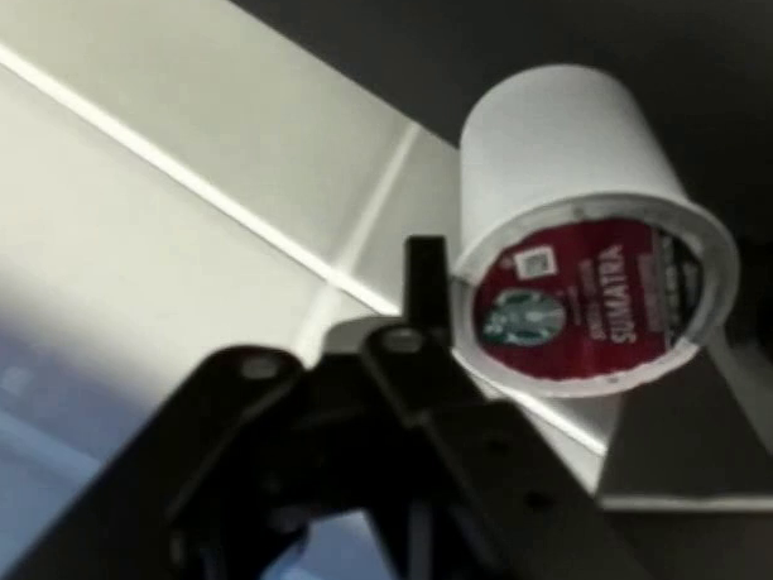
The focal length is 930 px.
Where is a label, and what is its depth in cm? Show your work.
Pixel: (589, 291)
Endpoints: (473, 312), (700, 287)
Size in the image = sqrt((700 - 473)^2 + (312 - 287)^2) = 228 px
Real size: about 3.9 cm
Distance from the camera = focal length * real size / size in the image = 930 * 3.9 / 228 = 15.9 cm
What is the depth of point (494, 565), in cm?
8.0
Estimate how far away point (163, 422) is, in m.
0.11
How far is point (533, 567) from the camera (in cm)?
7.6
